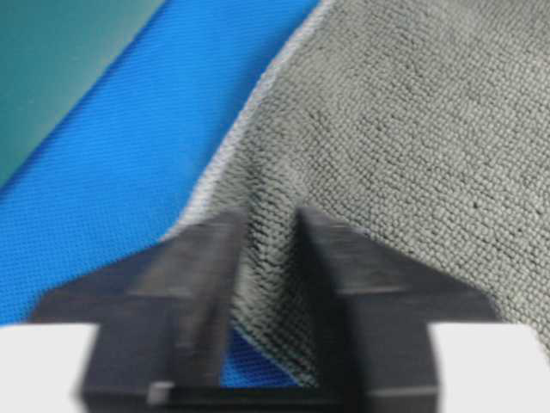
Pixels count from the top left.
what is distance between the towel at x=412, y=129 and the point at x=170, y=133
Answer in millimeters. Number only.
75
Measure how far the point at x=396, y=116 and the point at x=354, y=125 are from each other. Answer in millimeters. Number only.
13
